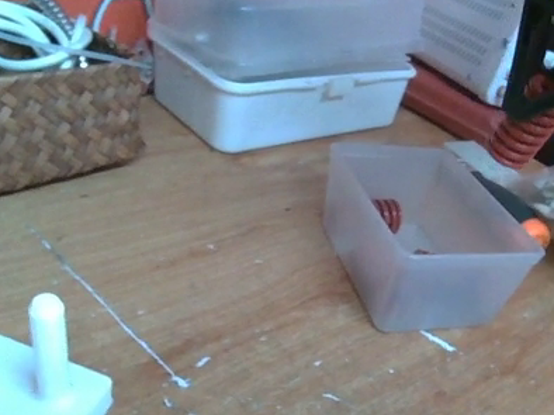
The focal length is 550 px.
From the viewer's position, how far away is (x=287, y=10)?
1.613 ft

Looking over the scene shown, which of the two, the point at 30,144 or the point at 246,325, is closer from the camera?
the point at 246,325

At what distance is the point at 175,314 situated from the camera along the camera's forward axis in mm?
343

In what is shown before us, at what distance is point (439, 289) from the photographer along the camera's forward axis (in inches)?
13.27

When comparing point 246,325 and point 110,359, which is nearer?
point 110,359

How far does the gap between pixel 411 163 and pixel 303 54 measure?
151mm

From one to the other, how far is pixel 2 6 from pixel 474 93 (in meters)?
0.506

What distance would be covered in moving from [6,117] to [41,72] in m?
0.038

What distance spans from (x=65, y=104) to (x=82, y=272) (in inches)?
4.85

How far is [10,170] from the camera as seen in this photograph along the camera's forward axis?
0.399 m

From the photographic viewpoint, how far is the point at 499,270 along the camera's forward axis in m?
0.340

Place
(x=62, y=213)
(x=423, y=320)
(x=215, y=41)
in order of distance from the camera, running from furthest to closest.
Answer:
(x=215, y=41) > (x=62, y=213) > (x=423, y=320)

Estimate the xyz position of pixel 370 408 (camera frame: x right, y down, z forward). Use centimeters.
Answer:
(5.3, 11.5, 30.2)

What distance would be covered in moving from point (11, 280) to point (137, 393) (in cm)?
11.7

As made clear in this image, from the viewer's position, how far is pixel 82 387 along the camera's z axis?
270 mm

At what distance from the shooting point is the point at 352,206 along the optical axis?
0.384m

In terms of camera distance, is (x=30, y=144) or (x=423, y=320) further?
(x=30, y=144)

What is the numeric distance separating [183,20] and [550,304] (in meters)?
0.400

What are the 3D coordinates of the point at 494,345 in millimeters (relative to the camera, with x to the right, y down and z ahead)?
(151, 96, 363)

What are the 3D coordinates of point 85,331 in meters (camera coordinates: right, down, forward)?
(-0.110, 0.072, 0.321)

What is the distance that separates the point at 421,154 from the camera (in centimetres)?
44.7

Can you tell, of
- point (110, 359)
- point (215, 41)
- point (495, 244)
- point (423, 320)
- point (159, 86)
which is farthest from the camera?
point (159, 86)

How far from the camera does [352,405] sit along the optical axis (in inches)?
11.89
